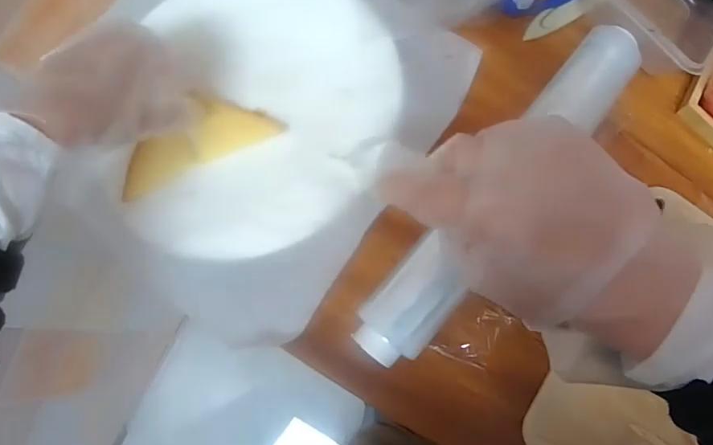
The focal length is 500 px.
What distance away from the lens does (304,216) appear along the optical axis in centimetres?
34.7

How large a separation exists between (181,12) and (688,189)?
46.6 cm

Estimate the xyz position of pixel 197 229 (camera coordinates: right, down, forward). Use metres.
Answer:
(-0.118, 0.004, 0.356)

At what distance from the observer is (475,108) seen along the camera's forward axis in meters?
0.393

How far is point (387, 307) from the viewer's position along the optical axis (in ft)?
1.051

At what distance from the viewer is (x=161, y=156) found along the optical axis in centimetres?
37.6

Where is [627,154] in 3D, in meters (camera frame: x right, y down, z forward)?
(0.220, -0.058, 0.359)

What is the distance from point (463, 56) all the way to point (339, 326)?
0.231 m

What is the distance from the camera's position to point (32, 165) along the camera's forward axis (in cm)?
20.5

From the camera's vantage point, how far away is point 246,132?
0.373 metres

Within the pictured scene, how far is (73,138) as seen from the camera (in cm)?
22.7

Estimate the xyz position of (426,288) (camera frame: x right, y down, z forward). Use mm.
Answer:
(45, 43, 319)

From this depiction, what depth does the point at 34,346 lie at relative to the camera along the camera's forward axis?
22.73 inches

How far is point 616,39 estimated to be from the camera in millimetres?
341
